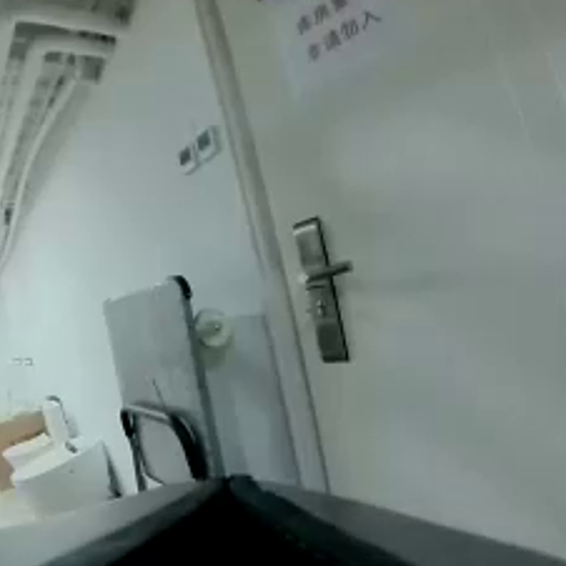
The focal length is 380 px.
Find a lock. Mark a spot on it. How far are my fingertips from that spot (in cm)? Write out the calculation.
Where the fingertips would meet: at (211, 465), depth ≈ 10.7 cm
Lock: at (319, 289), depth ≈ 82.5 cm
Forward = object depth - fingertip depth = 82.5 - 10.7 = 71.8 cm
Right of the fingertips ≈ 19.4 cm
Down from the fingertips ≈ -5.1 cm
Total distance = √(forward² + right² + down²) = √(71.8² + 19.4² + (-5.1)²) = 74.5 cm
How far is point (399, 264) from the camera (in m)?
0.69
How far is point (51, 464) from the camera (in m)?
2.16
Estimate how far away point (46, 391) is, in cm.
370.6
